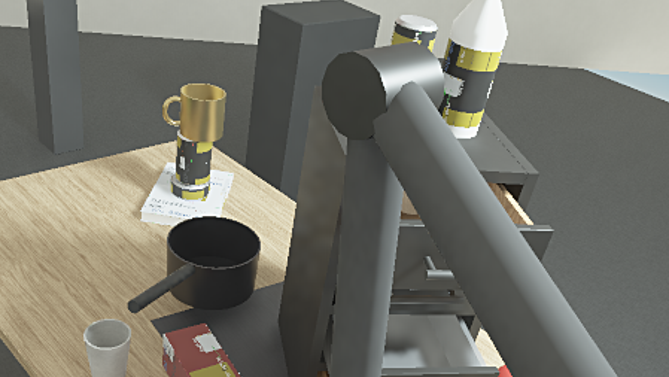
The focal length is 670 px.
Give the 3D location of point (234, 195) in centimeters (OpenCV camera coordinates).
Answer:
(-23.2, 1.8, 155.5)

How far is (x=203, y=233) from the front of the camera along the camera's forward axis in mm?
1295

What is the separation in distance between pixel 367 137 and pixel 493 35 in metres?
0.428

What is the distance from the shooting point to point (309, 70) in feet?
7.779

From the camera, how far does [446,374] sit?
83.9cm

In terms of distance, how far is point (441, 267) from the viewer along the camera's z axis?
75.9 centimetres

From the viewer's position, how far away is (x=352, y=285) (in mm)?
544

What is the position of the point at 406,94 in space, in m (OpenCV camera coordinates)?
(0.048, -0.063, 0.464)

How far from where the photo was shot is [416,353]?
0.990 meters

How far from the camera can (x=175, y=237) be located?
4.082 ft

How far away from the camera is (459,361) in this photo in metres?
0.951
